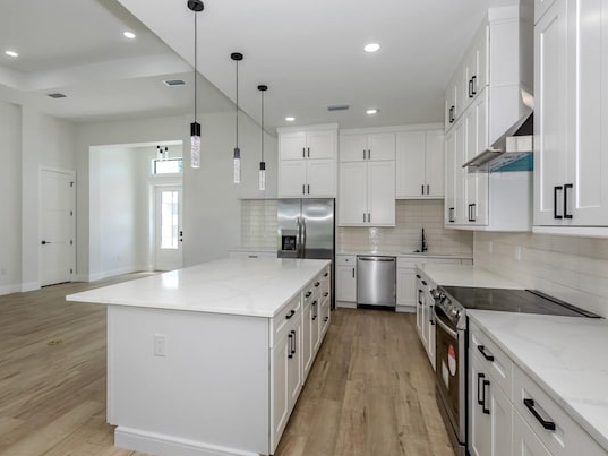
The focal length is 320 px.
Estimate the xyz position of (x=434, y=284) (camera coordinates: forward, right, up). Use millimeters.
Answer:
(2525, 1076, -471)

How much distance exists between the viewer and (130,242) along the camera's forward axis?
8.17 metres

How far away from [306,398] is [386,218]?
310 cm

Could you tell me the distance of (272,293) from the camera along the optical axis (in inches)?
75.5

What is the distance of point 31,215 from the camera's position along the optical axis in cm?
611

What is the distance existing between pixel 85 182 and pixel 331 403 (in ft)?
23.4

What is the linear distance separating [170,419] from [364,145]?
4.32 m

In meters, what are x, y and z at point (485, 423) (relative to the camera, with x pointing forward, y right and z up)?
(1.42, 0.87, -0.94)

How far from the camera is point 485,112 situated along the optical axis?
2181mm

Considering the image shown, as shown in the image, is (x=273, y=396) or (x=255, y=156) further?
(x=255, y=156)

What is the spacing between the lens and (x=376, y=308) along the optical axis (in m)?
4.76

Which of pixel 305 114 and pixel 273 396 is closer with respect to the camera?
pixel 273 396

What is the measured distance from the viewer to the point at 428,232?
490 centimetres

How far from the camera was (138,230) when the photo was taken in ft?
27.5

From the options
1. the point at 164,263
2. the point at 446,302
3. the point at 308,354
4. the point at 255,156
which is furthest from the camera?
the point at 164,263

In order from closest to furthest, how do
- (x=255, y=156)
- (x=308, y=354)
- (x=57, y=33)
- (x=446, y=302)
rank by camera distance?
1. (x=446, y=302)
2. (x=308, y=354)
3. (x=57, y=33)
4. (x=255, y=156)

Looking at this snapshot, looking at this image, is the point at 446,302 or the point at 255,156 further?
the point at 255,156

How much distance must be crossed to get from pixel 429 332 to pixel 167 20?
3270mm

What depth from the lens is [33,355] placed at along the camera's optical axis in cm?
315

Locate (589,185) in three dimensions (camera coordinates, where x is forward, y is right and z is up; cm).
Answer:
(117, 110, 16)

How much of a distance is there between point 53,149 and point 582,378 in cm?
836

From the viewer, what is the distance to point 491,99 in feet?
7.01

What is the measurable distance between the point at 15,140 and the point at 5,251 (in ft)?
6.48
